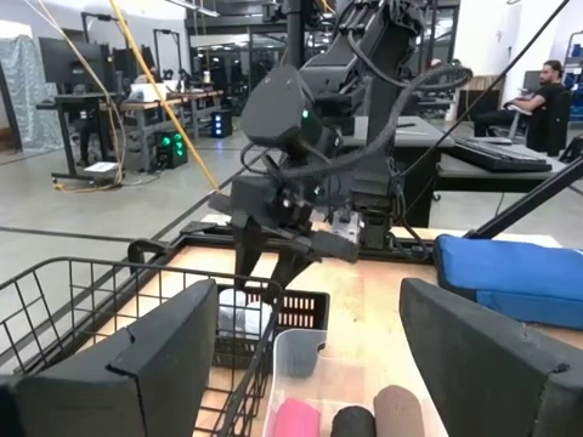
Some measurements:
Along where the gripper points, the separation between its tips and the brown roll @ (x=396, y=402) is 16.3 centimetres.
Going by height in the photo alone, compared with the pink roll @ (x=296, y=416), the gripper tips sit higher.
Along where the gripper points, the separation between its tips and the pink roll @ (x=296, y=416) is 15.5 centimetres.
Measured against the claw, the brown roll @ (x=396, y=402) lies right.
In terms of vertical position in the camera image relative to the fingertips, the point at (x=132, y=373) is further down.
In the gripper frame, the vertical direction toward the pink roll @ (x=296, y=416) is down.
